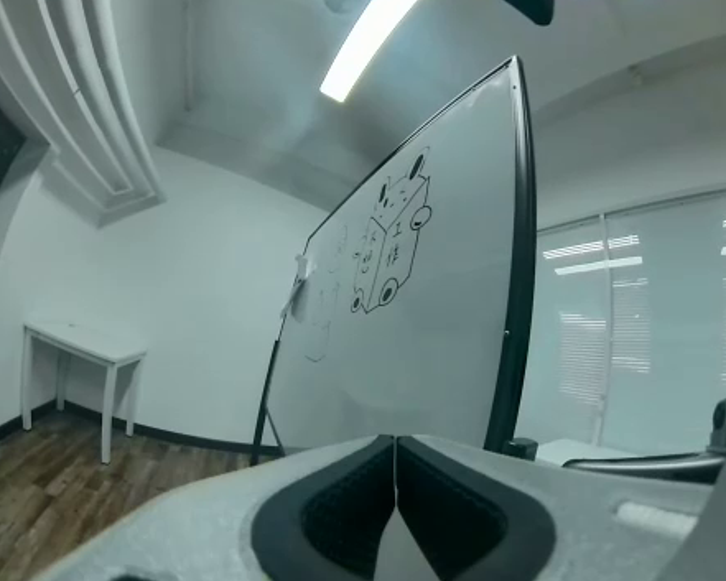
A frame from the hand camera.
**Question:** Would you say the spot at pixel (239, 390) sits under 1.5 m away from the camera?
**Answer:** No.

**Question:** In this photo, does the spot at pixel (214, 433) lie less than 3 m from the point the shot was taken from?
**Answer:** Yes.

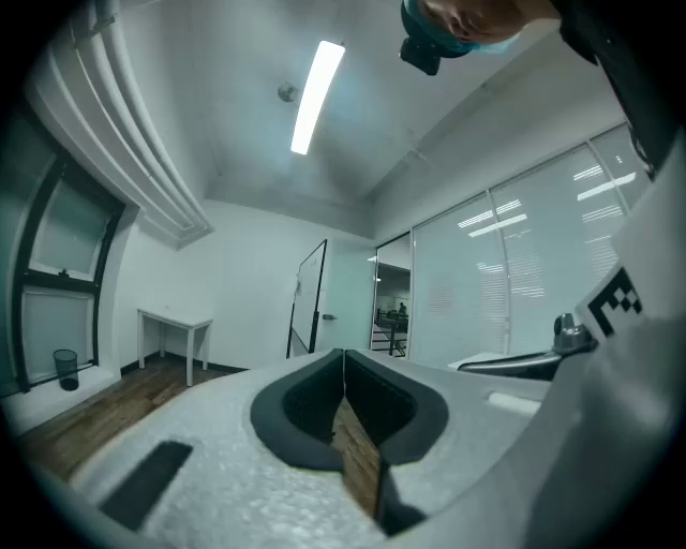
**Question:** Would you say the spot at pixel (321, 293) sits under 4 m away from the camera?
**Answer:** Yes.

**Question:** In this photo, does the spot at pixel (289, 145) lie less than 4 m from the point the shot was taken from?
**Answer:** Yes.

